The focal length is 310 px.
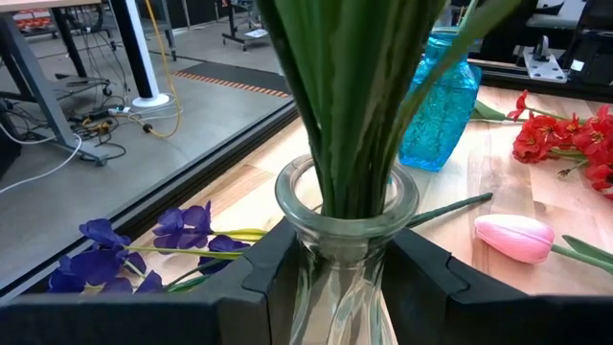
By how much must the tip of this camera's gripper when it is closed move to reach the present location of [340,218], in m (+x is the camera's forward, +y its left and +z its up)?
(-0.031, 0.002, 0.008)

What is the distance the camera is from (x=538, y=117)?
32.4 cm

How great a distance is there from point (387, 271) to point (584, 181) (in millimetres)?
314

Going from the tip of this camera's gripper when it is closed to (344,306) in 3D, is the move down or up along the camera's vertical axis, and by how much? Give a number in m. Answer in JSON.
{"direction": "down", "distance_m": 0.018}

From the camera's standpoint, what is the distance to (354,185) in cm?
7.3

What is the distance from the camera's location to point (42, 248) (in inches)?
50.80

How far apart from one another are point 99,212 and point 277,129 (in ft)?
4.87

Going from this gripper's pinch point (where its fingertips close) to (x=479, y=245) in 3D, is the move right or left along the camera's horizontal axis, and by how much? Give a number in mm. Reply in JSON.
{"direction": "right", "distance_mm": 115}

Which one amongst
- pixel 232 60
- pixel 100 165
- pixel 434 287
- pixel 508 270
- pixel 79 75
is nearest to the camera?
pixel 434 287

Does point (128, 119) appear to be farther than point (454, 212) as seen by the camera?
Yes

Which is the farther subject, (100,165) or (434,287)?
(100,165)

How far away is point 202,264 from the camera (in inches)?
6.80

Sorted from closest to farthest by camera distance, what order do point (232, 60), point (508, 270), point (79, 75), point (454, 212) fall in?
point (508, 270), point (454, 212), point (79, 75), point (232, 60)

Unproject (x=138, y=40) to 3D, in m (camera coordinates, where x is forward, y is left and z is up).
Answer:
(2.337, 1.299, 1.024)

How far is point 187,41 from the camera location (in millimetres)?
4390

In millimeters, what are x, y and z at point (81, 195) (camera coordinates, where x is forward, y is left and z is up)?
(1579, 1168, -105)

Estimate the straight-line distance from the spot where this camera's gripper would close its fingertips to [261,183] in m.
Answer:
0.19

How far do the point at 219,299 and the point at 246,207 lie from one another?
0.23 m

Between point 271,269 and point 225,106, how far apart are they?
2.63 m

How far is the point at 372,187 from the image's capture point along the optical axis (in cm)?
7.4

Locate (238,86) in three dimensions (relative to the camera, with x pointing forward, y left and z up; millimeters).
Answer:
(2930, 673, 839)

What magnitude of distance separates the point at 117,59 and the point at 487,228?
403.8 cm

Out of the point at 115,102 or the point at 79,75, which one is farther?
the point at 79,75

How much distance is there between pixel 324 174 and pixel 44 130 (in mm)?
2627

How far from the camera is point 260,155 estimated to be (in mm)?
332

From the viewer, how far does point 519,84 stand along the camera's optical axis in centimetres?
49.9

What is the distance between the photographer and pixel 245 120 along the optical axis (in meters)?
2.34
